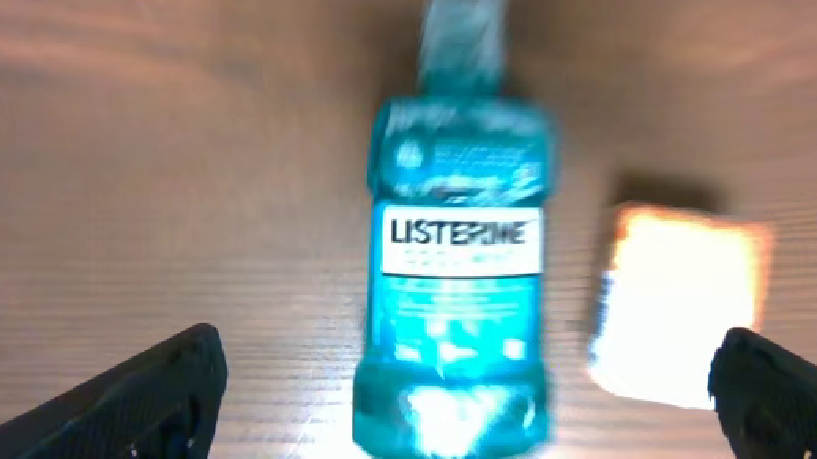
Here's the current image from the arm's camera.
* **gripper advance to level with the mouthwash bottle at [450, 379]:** 4.5 cm
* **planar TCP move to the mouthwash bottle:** left 0.4 cm, down 5.5 cm
